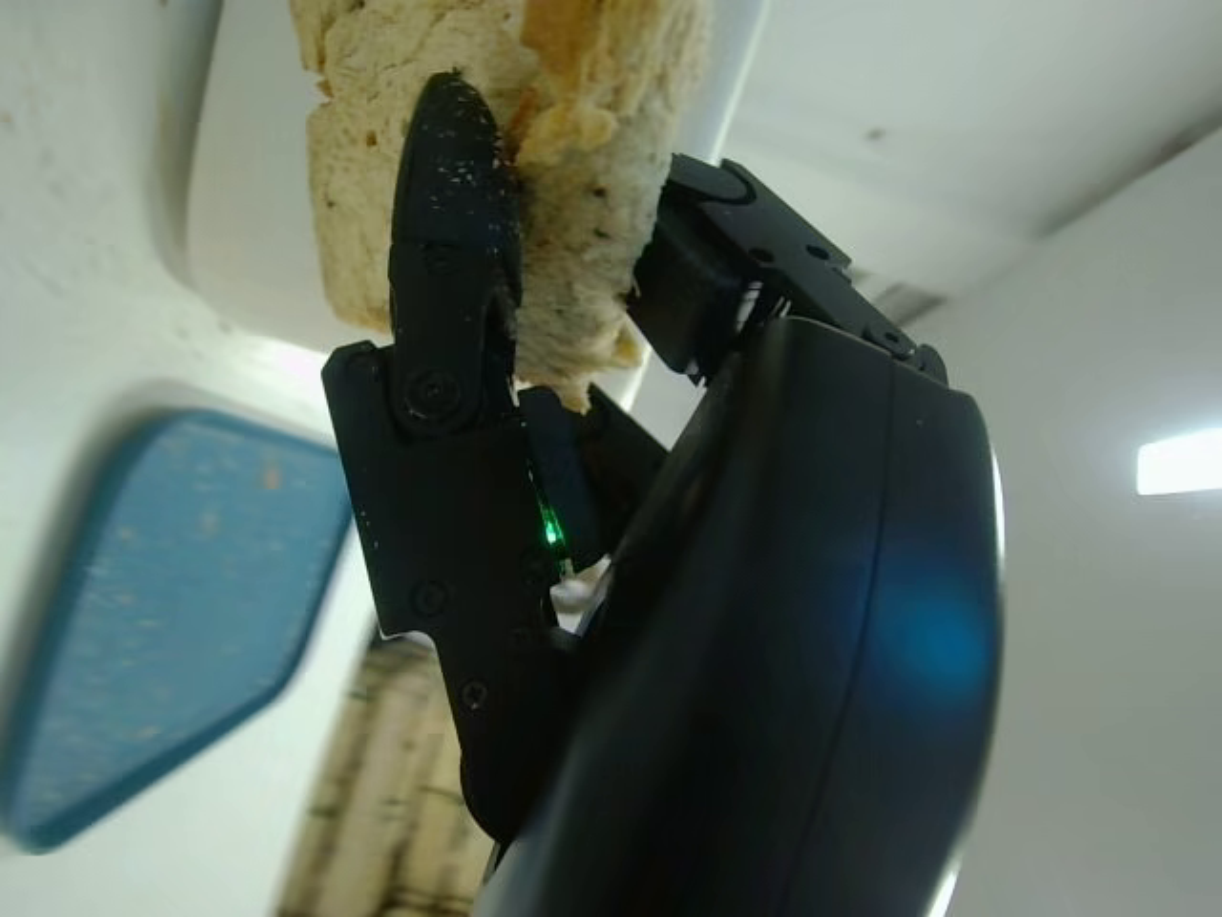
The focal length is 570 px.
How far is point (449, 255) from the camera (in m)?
0.08
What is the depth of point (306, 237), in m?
0.18
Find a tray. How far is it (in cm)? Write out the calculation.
Location: (163, 612)
Edges: (97, 821), (253, 423)
Size in pixels = sqrt((253 - 97)^2 + (821 - 423)^2) = 427 px
Actual size: about 16.9 cm
Distance from the camera = focal length * actual size / size in pixels = 570 * 16.9 / 427 = 22.6 cm
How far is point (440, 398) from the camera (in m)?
0.07
